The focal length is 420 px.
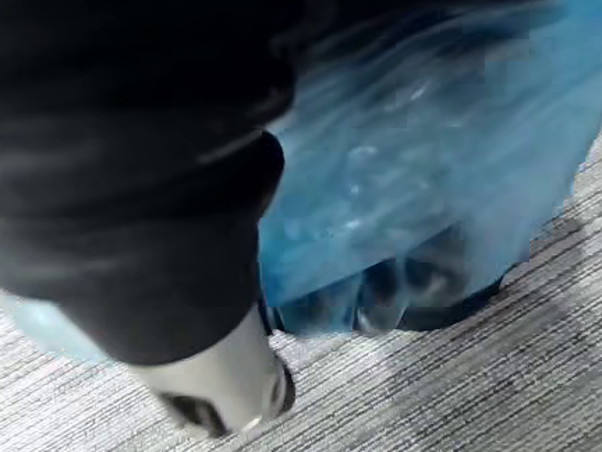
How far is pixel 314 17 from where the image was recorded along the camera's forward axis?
0.195ft

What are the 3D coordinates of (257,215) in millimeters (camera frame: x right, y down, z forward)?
(-7, -2, 71)

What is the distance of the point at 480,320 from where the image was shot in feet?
1.056

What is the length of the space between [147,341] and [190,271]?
0.057ft

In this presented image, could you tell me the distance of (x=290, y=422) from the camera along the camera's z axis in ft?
1.092

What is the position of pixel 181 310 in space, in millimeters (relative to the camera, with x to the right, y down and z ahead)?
(-20, 14, 74)

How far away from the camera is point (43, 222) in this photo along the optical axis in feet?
0.194

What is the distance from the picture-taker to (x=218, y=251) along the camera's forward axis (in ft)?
0.227

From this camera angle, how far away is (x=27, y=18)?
0.141ft

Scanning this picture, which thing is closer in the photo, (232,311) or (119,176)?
(119,176)

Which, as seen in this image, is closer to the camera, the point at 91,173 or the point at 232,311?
the point at 91,173

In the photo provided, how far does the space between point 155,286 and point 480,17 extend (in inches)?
3.11

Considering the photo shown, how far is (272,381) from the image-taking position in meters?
0.143

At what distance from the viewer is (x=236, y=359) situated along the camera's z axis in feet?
0.405

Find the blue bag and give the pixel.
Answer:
[463,154]

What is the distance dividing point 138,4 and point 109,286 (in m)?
0.040

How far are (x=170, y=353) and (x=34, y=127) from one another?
0.157ft
